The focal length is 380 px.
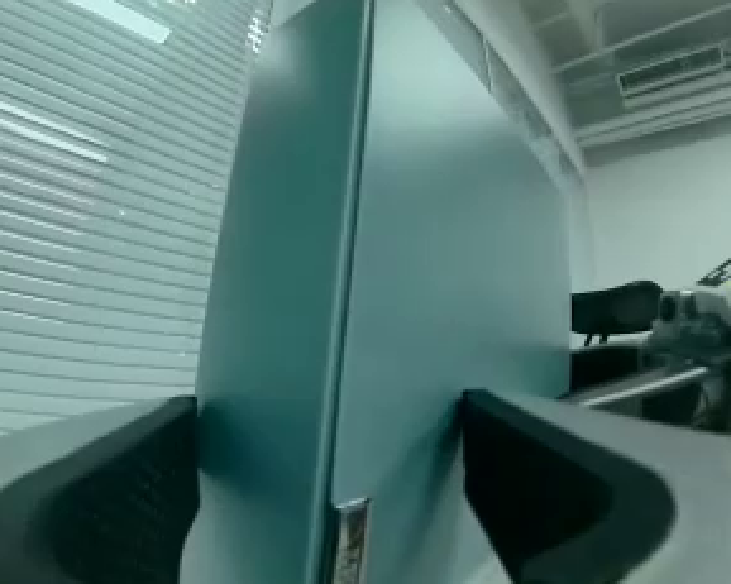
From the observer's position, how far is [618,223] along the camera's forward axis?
2.587 metres

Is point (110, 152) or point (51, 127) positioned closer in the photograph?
point (51, 127)

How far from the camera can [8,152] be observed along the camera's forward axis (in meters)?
0.305

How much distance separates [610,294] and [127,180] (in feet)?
3.451

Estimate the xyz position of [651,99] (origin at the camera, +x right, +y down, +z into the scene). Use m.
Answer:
(2.055, -1.218, 2.146)

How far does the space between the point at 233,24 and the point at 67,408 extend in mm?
643

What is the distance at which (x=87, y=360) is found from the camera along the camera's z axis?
392mm

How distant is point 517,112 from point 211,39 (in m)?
1.634

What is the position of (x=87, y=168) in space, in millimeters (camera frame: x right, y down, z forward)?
(-343, -139, 379)

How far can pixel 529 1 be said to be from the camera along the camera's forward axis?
6.611 feet

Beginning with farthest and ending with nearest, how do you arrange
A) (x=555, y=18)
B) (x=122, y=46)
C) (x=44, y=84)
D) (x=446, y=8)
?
1. (x=555, y=18)
2. (x=446, y=8)
3. (x=122, y=46)
4. (x=44, y=84)

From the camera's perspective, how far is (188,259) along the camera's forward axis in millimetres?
494

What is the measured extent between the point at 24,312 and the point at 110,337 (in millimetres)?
106

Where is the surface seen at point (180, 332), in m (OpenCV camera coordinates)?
(-0.246, 0.062, 0.488)

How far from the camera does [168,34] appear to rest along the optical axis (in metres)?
0.441

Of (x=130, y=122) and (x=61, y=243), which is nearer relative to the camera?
(x=61, y=243)

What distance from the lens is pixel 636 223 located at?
2.492m

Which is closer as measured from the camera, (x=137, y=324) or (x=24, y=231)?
(x=24, y=231)

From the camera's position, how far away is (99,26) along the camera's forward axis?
36.2 centimetres

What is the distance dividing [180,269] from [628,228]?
3.018m

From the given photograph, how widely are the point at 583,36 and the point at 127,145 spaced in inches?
122.74

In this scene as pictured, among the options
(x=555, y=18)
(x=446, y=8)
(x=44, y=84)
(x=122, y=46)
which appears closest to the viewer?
(x=44, y=84)

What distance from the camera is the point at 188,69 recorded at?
1.550 feet
